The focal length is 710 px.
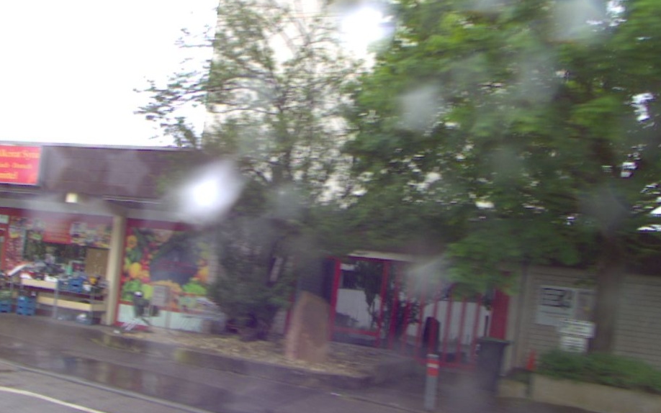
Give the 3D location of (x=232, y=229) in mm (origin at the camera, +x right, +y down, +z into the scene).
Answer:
(-2176, 484, 15643)

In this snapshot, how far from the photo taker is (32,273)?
17.5 m

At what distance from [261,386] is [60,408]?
4.14 m

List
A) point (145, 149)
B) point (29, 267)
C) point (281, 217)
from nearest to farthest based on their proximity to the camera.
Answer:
point (281, 217)
point (145, 149)
point (29, 267)

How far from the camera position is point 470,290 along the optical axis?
1351cm

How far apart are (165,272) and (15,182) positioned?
410 cm

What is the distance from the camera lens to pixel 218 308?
15.8 metres

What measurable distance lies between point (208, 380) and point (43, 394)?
3138mm

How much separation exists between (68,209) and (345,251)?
29.5ft

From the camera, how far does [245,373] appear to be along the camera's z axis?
1189cm

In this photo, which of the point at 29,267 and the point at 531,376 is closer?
the point at 531,376

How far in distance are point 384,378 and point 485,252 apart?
2859 millimetres

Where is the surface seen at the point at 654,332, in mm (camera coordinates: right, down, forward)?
(7897, 3047, 18619)

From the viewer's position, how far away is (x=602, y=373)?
13.4m

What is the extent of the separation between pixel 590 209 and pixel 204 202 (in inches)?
311

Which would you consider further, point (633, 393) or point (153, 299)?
point (153, 299)

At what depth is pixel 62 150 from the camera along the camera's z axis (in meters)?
16.0

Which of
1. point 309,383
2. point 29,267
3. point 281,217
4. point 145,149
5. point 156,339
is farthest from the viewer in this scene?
point 29,267

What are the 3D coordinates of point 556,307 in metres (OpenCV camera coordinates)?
(5.78, 2.58, 19.35)

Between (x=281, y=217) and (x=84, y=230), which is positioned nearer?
(x=281, y=217)

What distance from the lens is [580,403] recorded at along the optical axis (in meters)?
13.4

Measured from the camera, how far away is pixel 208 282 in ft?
54.5

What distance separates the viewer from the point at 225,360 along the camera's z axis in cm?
1201
